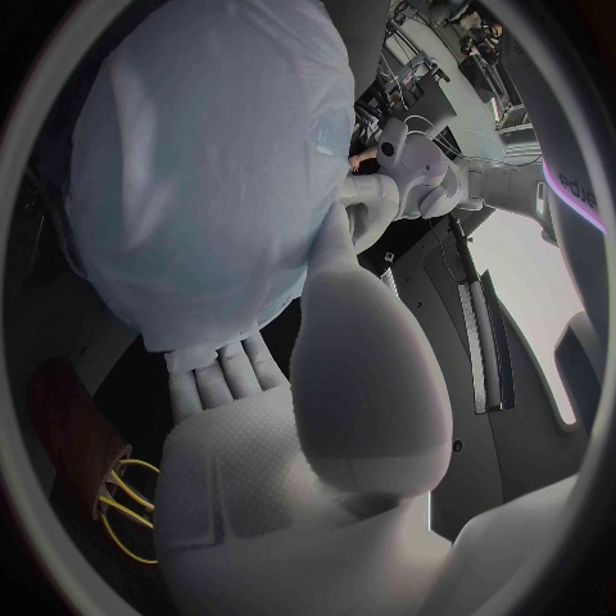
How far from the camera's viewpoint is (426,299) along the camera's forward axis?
1.619 meters

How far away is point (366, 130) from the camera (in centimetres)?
85.1
